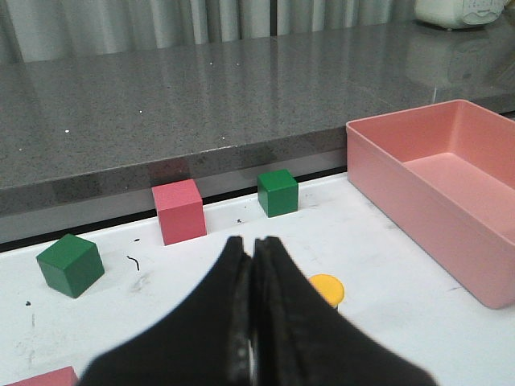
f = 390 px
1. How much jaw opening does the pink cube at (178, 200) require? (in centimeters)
5.9 centimeters or so.
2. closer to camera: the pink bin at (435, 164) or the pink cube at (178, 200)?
It looks like the pink cube is nearer.
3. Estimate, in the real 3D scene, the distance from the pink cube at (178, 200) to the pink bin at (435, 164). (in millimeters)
Somewhere around 450 millimeters.
